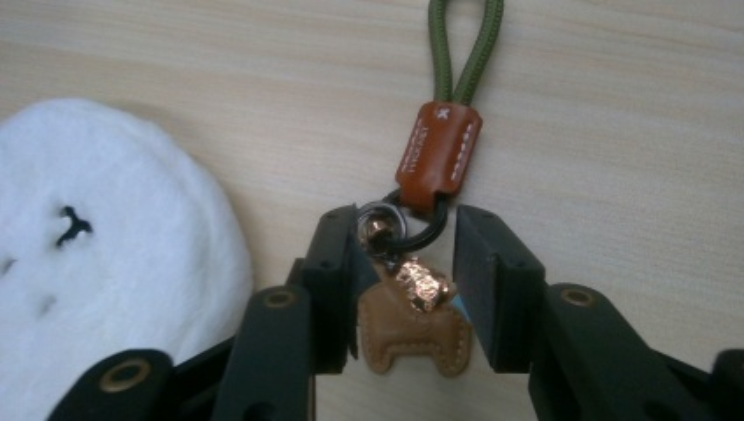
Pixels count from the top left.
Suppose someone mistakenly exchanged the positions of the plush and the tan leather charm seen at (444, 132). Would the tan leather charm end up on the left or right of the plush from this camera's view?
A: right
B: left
B: left
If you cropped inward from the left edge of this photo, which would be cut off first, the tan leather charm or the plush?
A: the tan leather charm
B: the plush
B: the plush
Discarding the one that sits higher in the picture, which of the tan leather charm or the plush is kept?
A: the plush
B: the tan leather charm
A: the plush
